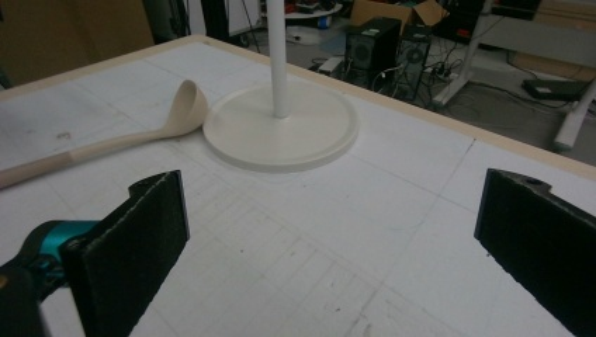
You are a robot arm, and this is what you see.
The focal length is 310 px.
Operator: In this photo, does point 27,66 lie less than 3 m from the point the shot was taken from? Answer yes or no.
Robot: Yes
Operator: Give the depth of point 522,51 relative to the camera.
Robot: 1.70 m
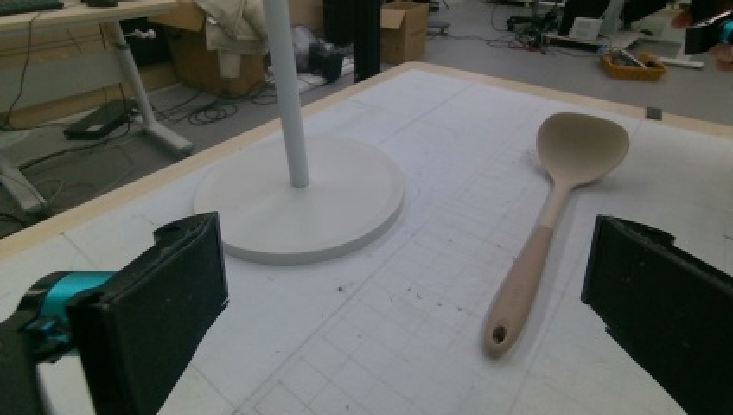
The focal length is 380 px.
Operator: In this photo, does point 643,163 lie less than 0.3 m from the point the shot was taken from? Answer yes or no.
Robot: No
Operator: Give the depth of point 431,370 relative to the camera.
Robot: 0.24 m
